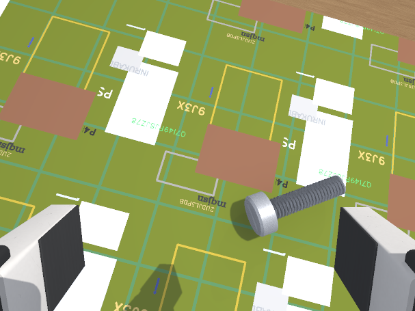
1. How far away does the bolt at pixel (288,203) sit from the point where this was shot?
approx. 22.5 centimetres
2. Say the depth of the spot at pixel (266,242).
approx. 23.7 centimetres
3. Is it the spot at pixel (383,130) or the spot at pixel (129,277) that's closer to the camera?
the spot at pixel (129,277)
4. I need to know if the spot at pixel (40,181) is closer than 13 centimetres to the camera. Write 1 for yes and 0 for no.
0
5. Estimate the distance between the camera and the spot at pixel (162,222).
approx. 23.4 centimetres
